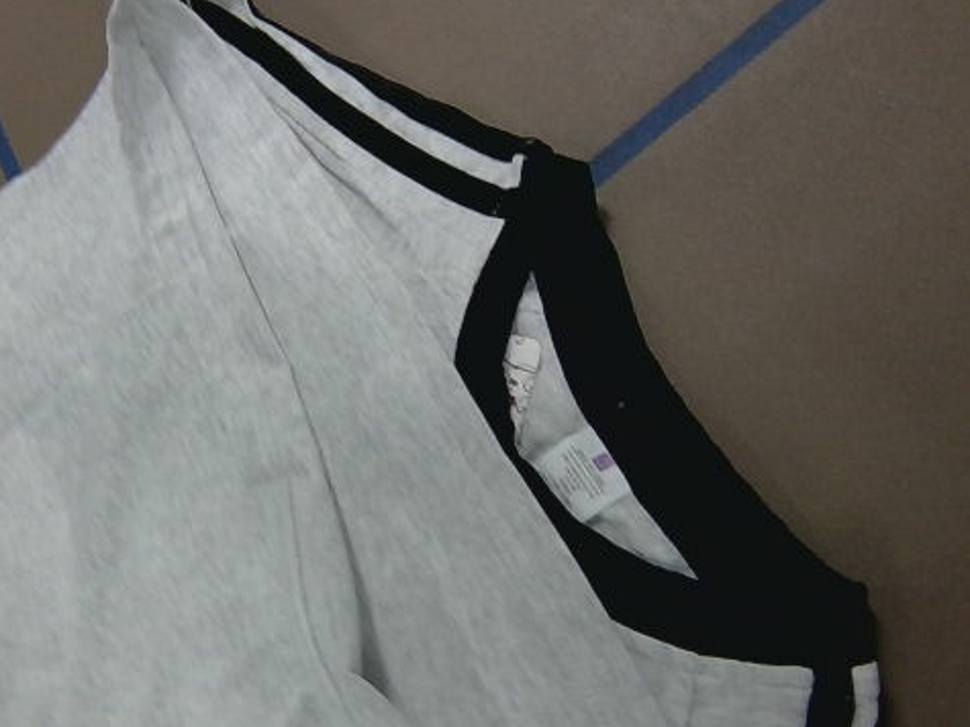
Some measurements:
what is distance of the small label at pixel (580, 474) to the camera
Measure in centimetres.
Answer: 30.4 cm
Before I do anything, I need to know how wide the small label at pixel (580, 474) is. Measure in centimetres.
Answer: 2.2 cm
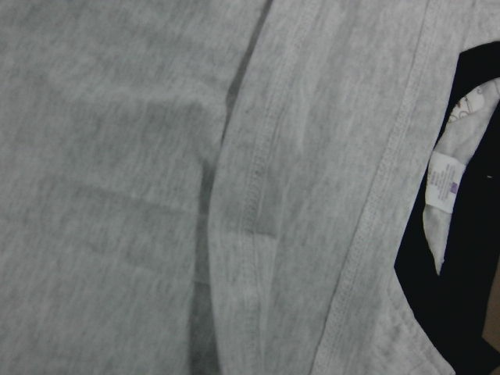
what is distance of the small label at pixel (445, 173) to the camera
Measure in centimetres.
Answer: 17.6 cm
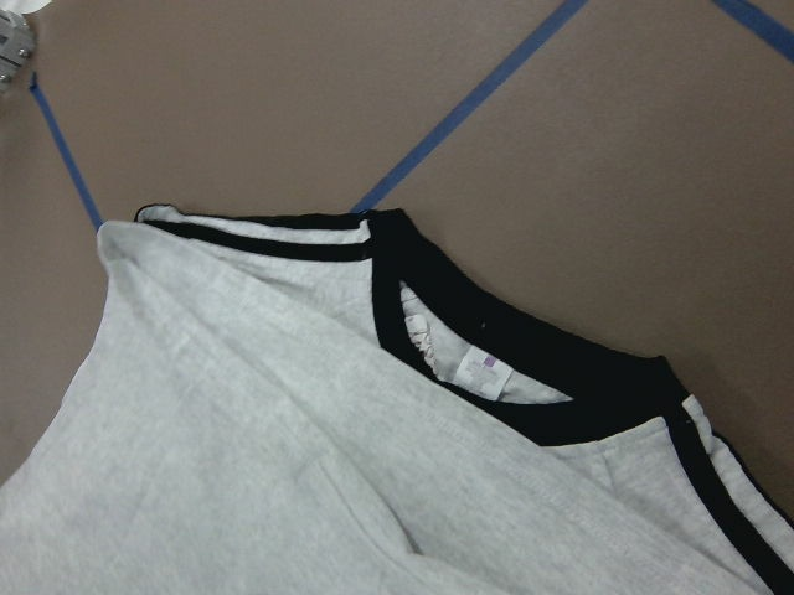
what is distance of the small label at pixel (480, 374) to the camera
Measure in centimetres.
Answer: 30.0 cm
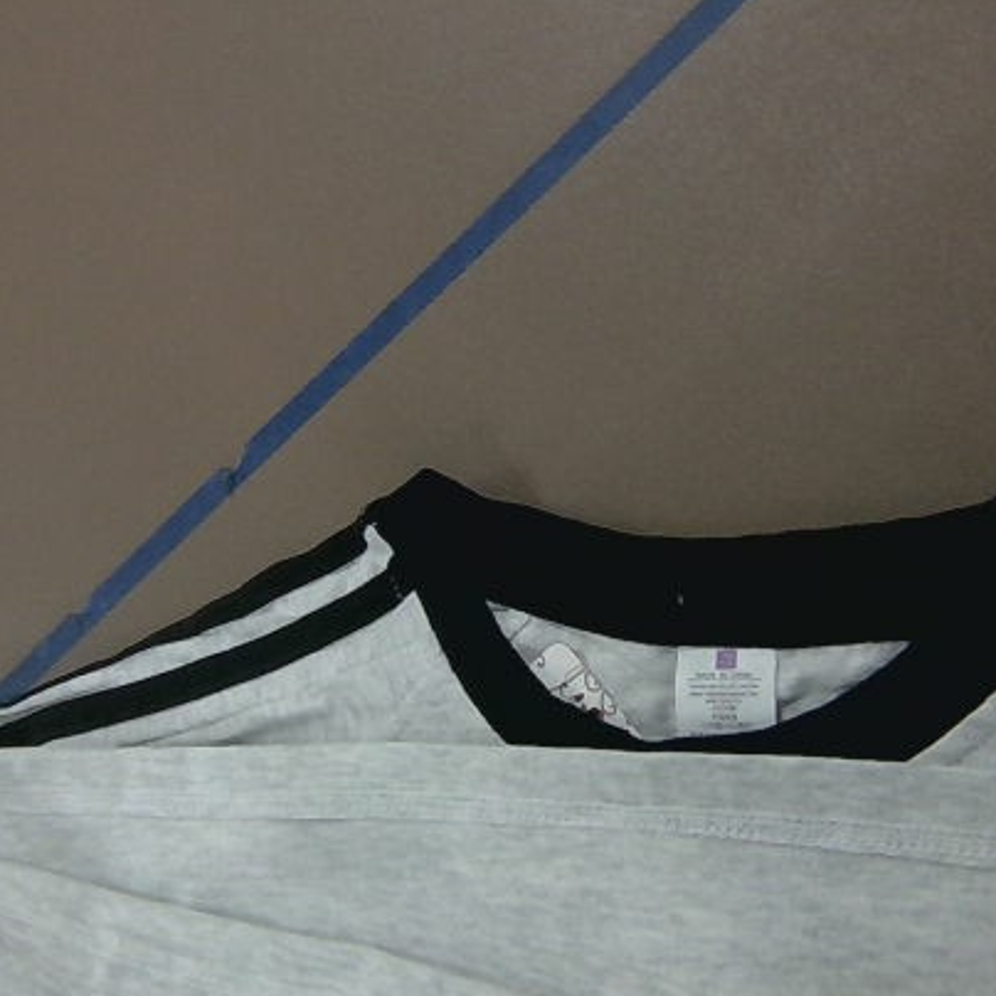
what is distance of the small label at pixel (723, 681) to the camera
Measure in centimetres.
Answer: 29.0 cm
